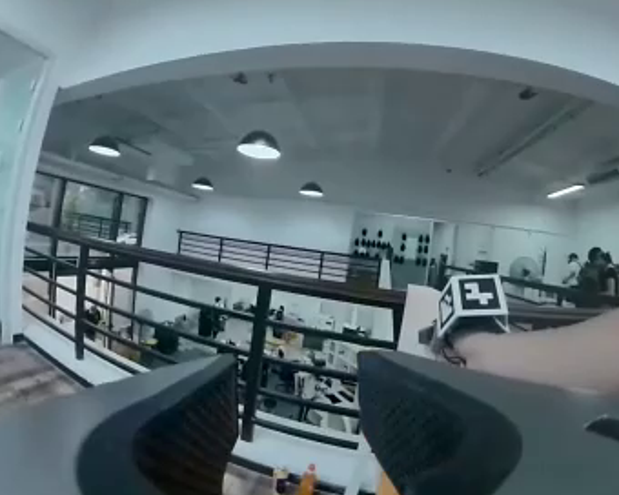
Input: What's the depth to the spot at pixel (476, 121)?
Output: 400.8 cm
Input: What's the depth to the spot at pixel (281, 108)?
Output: 439.6 cm
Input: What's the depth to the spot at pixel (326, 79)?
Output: 351.1 cm
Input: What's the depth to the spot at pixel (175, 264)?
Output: 132.5 cm
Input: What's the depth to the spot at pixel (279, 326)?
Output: 126.9 cm
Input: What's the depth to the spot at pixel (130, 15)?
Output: 142.6 cm
